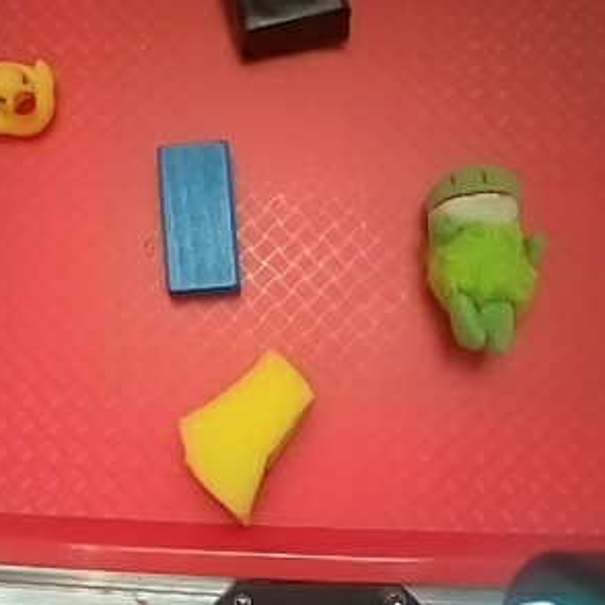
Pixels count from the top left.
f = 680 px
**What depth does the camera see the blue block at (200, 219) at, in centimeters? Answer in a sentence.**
The blue block at (200, 219) is at a depth of 28.2 cm.

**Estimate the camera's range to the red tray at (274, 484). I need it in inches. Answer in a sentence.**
The estimated depth of the red tray at (274, 484) from the camera is 11.0 in.

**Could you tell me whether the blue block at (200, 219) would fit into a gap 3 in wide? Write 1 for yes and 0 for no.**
1

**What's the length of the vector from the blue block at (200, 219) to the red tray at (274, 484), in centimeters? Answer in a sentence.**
In the real scene, the blue block at (200, 219) and the red tray at (274, 484) are separated by 11.4 cm, point to point.

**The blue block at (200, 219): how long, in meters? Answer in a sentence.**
A ruler laid along the blue block at (200, 219) would read about 0.064 m.

